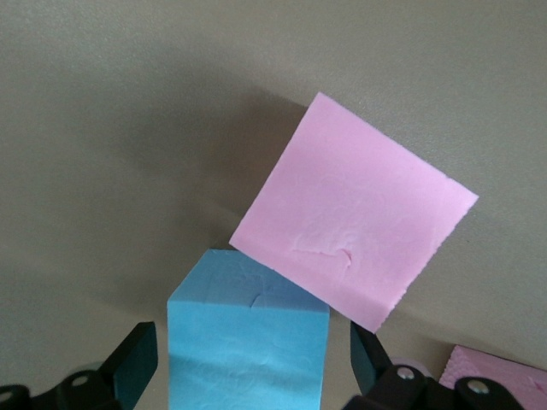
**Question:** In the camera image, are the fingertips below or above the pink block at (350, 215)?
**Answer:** below

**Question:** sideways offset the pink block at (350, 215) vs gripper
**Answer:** 0.035 metres right

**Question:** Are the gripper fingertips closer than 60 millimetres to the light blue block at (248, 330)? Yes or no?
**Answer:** yes

